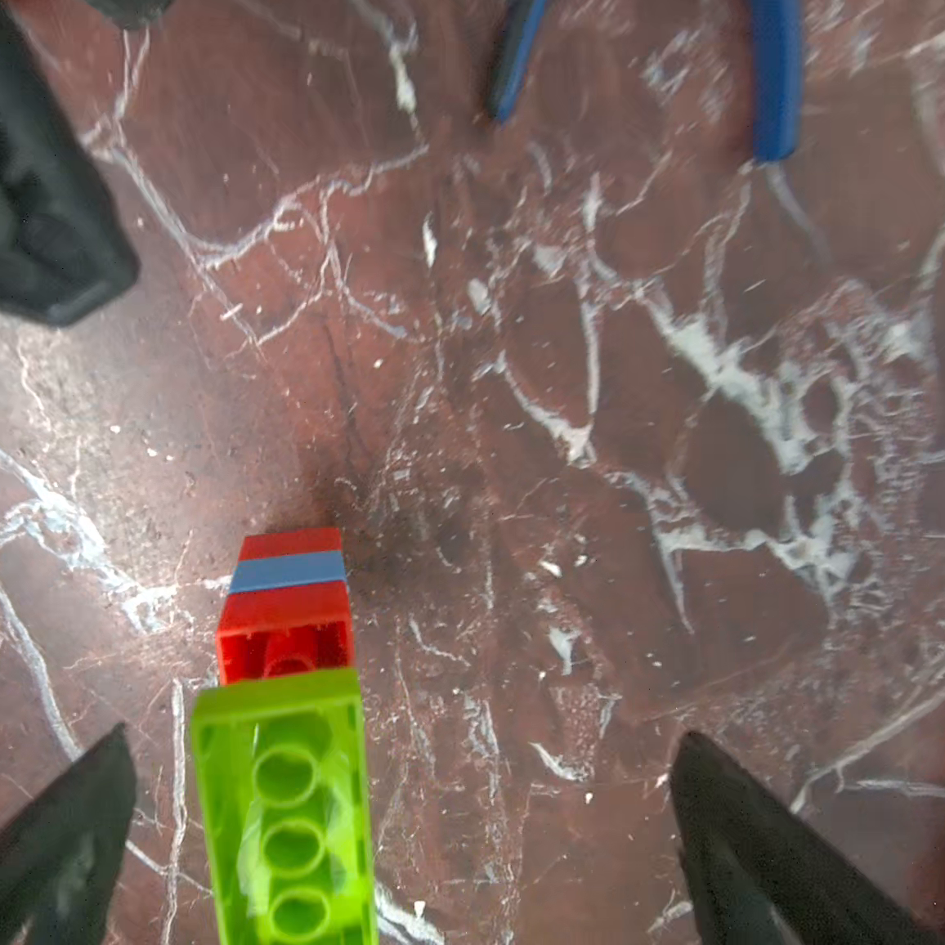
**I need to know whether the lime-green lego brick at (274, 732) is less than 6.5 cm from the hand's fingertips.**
yep

